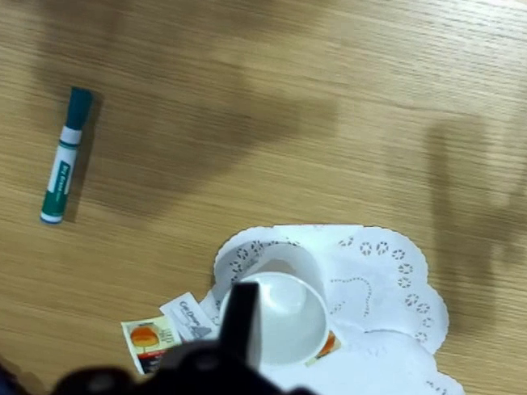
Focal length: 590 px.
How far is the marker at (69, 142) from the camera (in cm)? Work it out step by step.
Physical size ~ 13.4 cm
Edges: (49, 223), (83, 89)
Size in pixels = sqrt((83 - 49)**2 + (223 - 89)**2) = 138 px
Distance = focal length * physical size / size in pixels = 590 * 13.4 / 138 = 57.3 cm
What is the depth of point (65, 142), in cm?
53.7
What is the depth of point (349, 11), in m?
0.501
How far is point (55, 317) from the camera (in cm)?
63.3
